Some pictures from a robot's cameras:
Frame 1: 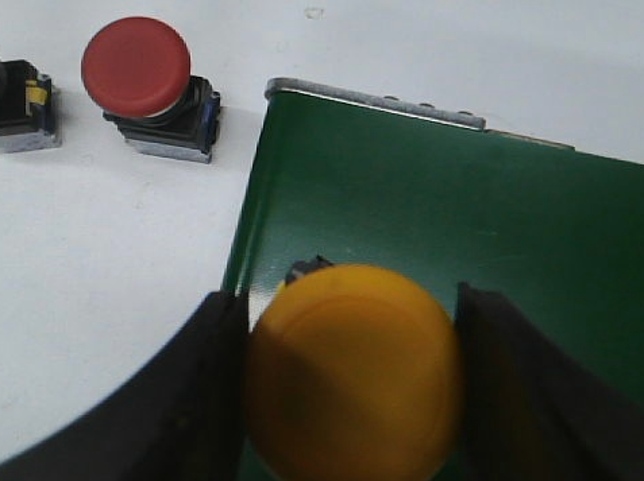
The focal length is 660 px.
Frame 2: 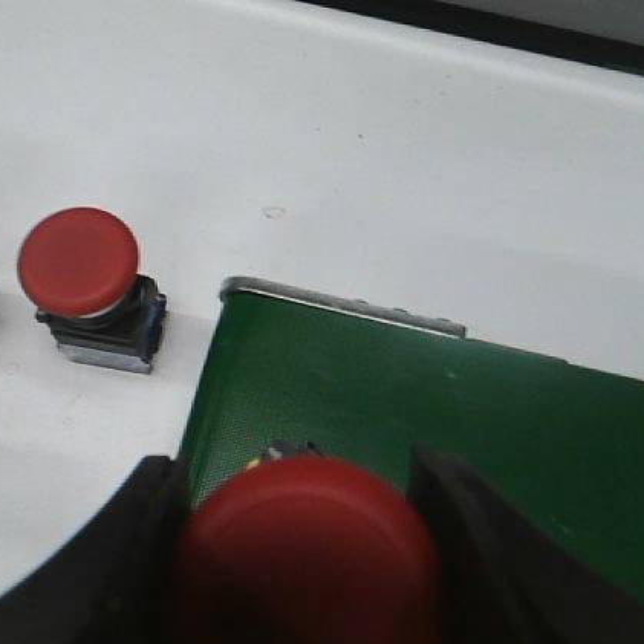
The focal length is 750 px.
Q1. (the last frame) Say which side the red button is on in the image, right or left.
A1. Left

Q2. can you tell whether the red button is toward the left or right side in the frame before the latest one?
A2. Left

